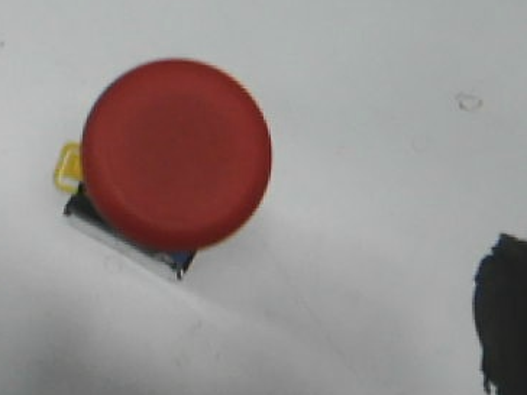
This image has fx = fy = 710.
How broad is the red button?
37 mm or so.
